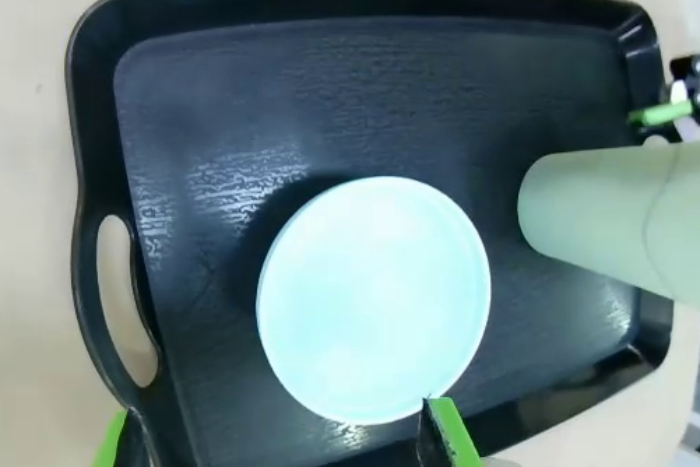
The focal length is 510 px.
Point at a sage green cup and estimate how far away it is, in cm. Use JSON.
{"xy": [664, 228], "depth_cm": 18.7}
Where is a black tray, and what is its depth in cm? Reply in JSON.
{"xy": [231, 136], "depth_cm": 24.3}
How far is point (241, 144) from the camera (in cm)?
24.5
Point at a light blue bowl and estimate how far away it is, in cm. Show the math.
Pixel: (375, 297)
Opposite edges: (373, 178), (373, 424)
Size in the image = 424 - 178 = 246 px
Actual size ≈ 11.3 cm
Depth = focal length * actual size / size in the image = 510 * 11.3 / 246 = 23.4 cm
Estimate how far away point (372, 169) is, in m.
0.268
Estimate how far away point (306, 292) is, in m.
0.212
